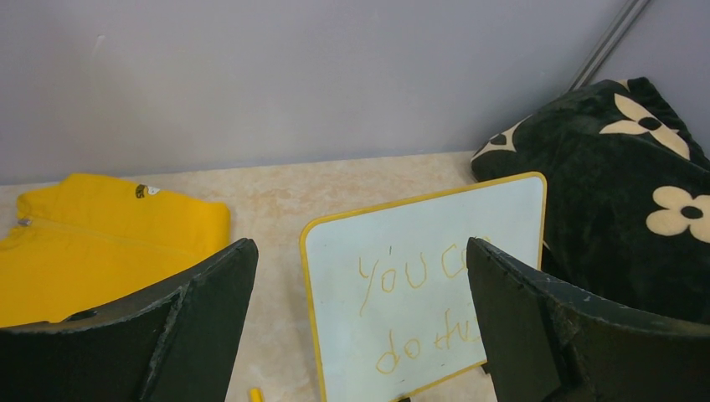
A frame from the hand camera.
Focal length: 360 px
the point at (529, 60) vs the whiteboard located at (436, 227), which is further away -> The point at (529, 60)
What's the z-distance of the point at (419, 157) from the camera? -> Around 86.7 cm
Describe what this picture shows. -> Two dark gripper fingers are over a light surface holding a yellow-framed whiteboard with handwriting, a yellow fabric item and a dark flower-patterned fabric item, with a plain pale wall behind.
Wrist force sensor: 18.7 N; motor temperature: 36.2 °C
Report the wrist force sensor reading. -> The wrist force sensor reads 18.7 N.
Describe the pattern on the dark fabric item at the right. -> It has cream-coloured flowers with brown centres on a dark background.
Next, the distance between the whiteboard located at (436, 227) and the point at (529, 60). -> Around 53.8 cm
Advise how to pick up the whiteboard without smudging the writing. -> Grip it by its yellow frame.
